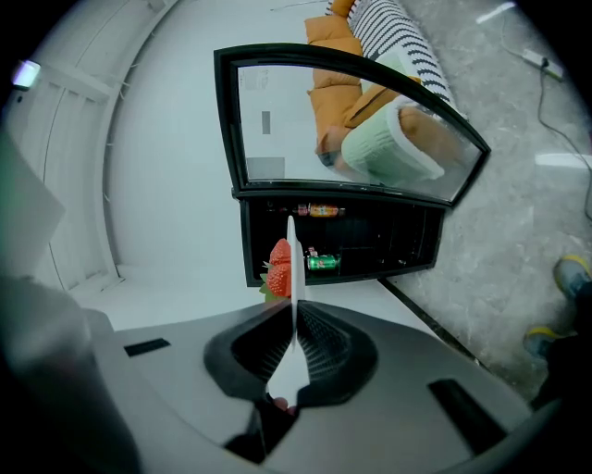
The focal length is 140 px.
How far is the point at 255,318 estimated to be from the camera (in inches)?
2.79

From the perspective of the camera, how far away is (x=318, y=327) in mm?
79

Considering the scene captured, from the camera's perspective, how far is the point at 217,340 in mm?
46

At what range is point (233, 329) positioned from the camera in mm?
56

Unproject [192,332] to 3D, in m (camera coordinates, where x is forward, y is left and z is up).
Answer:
(0.046, 0.046, -0.043)

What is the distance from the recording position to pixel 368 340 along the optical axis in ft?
0.167

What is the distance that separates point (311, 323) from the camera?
0.087 metres

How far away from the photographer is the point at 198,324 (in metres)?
0.053

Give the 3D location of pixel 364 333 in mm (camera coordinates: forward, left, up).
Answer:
(55, -33, -48)

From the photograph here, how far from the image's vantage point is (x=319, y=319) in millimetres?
79
